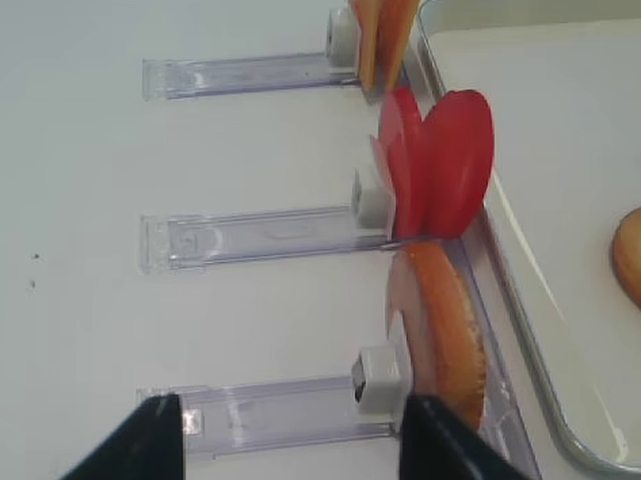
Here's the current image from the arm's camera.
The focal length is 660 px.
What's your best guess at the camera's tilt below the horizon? 52°.
